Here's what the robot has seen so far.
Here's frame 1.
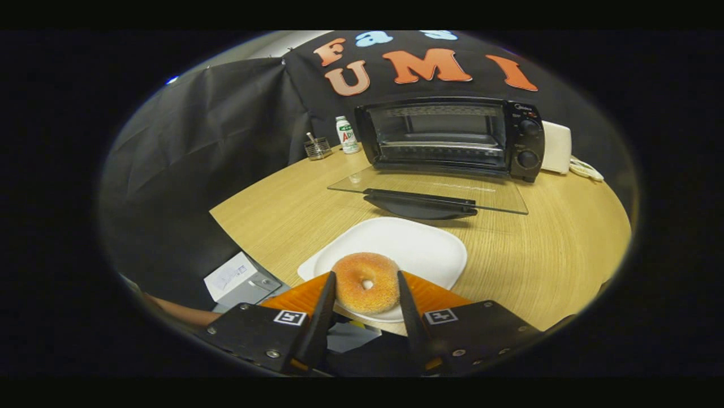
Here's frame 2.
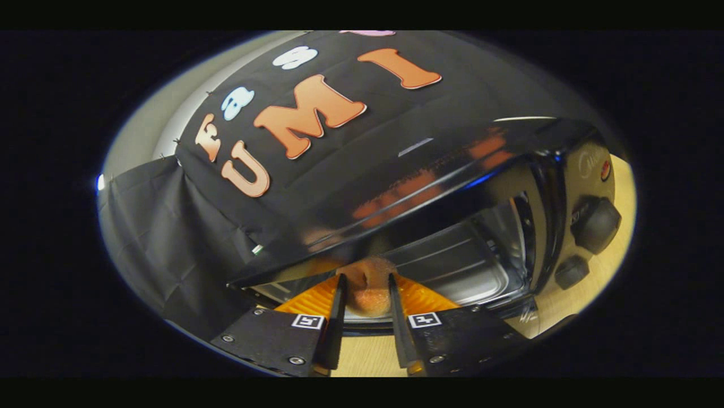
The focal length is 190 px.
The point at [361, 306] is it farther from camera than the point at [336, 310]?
Yes
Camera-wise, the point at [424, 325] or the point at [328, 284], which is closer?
The point at [424, 325]
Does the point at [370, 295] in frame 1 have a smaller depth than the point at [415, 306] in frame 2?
No
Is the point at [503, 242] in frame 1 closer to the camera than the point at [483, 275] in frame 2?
No
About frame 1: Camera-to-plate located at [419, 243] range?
20.6 cm
